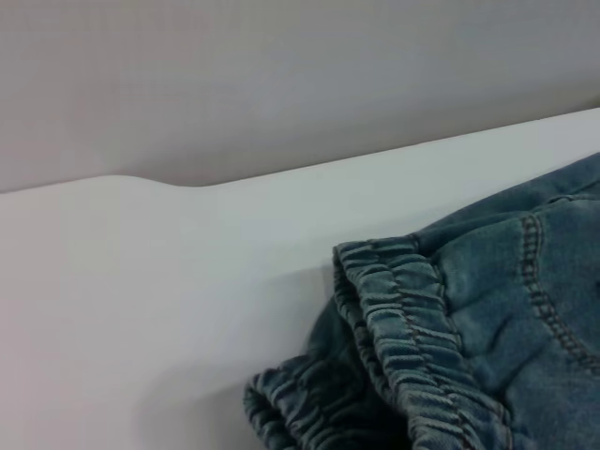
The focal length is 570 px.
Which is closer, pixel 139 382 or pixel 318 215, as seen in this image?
pixel 139 382

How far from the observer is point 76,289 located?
11.33 inches

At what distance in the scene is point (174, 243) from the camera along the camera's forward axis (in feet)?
1.020

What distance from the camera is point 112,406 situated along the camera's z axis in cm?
25.3

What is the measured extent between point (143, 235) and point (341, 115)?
0.487ft

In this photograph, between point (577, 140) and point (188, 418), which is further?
point (577, 140)

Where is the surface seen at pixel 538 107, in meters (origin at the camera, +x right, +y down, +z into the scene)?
(0.187, -0.092, 0.440)

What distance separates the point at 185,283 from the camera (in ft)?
0.966

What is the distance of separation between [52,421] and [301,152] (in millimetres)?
221

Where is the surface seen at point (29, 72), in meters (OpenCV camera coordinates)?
(-0.124, -0.073, 0.271)

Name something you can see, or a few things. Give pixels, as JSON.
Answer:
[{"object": "gathered waistband", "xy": [412, 319]}]

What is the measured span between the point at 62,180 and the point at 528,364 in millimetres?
264

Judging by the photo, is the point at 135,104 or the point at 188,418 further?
the point at 135,104

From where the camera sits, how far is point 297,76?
1.087 ft

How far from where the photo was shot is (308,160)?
394 millimetres

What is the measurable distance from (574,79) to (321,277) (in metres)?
0.267

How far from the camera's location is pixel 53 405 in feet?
0.824

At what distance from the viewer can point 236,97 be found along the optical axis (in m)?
0.328
